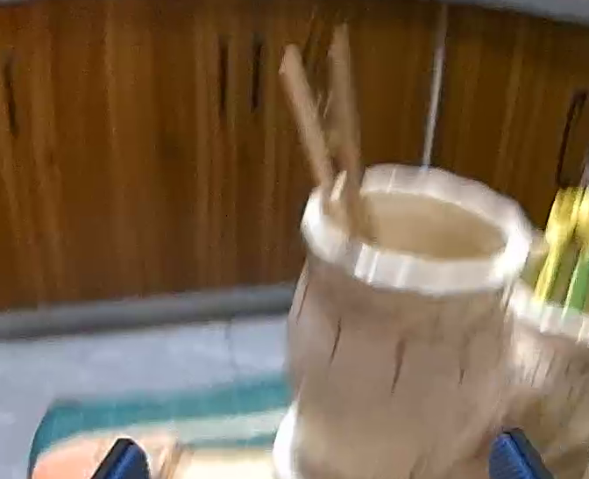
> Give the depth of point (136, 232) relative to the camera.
107.3 cm.
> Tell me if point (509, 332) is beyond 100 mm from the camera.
Yep.
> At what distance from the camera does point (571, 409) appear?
21.2 cm.
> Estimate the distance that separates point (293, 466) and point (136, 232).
89.6 cm.
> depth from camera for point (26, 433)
89.1 cm.
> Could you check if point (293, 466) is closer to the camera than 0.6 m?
Yep.
